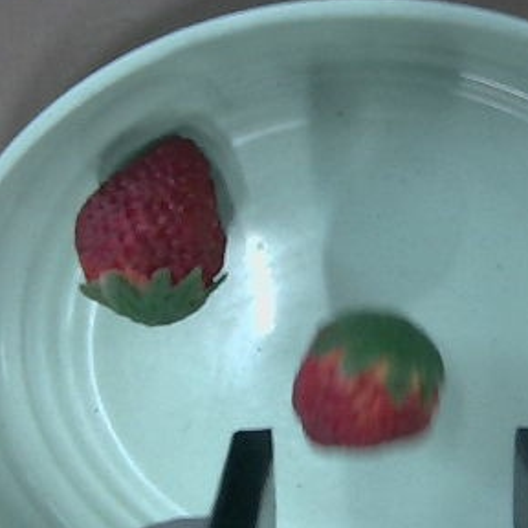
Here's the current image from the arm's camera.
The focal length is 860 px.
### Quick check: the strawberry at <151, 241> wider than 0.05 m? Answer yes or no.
No

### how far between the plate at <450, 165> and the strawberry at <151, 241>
About 0.065 m

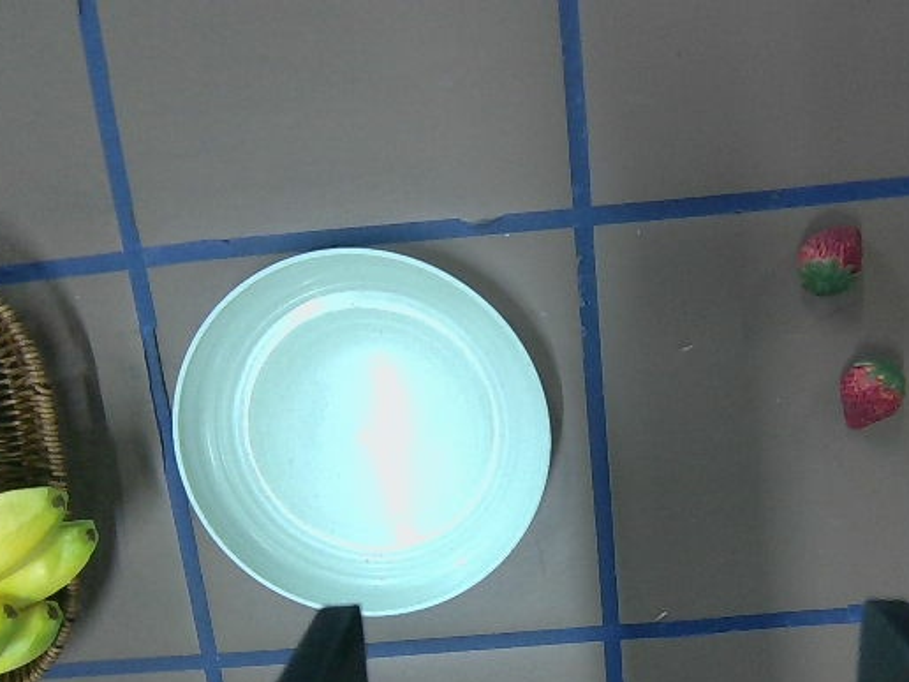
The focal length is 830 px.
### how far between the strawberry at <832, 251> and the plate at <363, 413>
About 0.255 m

